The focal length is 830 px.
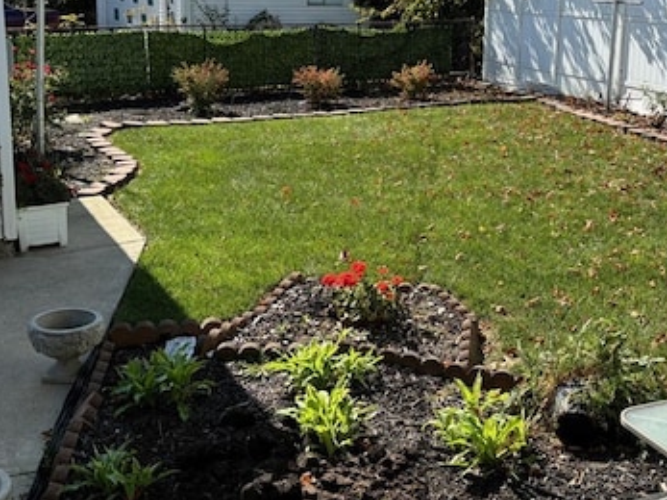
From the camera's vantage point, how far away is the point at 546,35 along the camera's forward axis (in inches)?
522

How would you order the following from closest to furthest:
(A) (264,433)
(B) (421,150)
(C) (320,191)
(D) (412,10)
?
(A) (264,433)
(C) (320,191)
(B) (421,150)
(D) (412,10)

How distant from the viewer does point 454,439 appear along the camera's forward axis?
11.4 feet

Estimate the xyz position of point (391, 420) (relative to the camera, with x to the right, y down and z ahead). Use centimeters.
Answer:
(27, 76, 381)

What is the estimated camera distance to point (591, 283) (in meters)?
5.49

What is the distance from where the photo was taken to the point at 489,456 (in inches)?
132

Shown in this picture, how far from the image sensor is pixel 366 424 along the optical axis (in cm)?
375

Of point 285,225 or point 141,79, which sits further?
point 141,79

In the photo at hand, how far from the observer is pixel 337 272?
5702 millimetres

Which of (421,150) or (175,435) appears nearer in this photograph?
(175,435)

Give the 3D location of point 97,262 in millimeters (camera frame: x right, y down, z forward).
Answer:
(-1729, 81, 6239)

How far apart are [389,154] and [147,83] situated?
224 inches

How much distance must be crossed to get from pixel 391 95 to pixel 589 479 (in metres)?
11.4

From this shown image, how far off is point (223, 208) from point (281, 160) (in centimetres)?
198

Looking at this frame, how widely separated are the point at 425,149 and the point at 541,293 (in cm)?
456

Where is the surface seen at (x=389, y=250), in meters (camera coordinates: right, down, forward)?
(0.42, 0.00, 6.14)

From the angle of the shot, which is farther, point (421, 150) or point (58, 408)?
point (421, 150)

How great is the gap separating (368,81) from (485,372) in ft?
37.5

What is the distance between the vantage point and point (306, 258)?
600cm

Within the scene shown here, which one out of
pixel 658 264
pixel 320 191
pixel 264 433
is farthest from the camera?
pixel 320 191

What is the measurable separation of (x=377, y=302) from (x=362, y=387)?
73 centimetres

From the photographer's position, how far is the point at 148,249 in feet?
21.2

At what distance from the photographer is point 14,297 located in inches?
222
